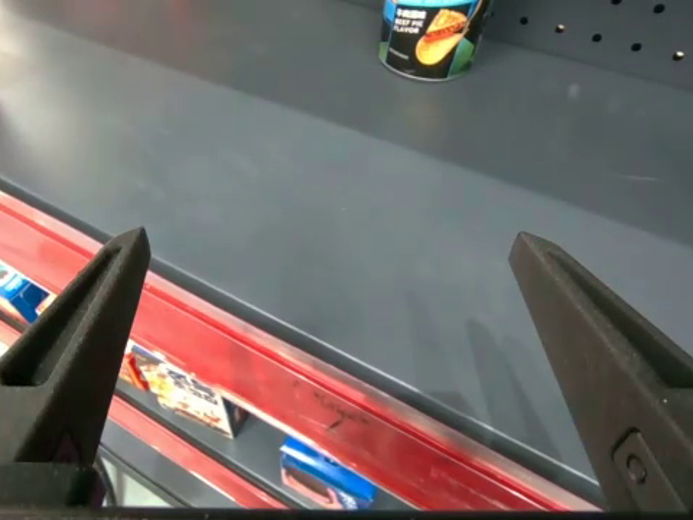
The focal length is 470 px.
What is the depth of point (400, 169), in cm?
25.3
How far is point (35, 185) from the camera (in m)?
0.23
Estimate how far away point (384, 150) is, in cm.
26.2
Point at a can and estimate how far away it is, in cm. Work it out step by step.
Location: (432, 28)
Edge pixels: (380, 40), (478, 40)
Apparent size = 478 − 380 = 98 px
Physical size ≈ 6.4 cm
Distance = focal length × physical size / apparent size = 470 × 6.4 / 98 = 30.7 cm
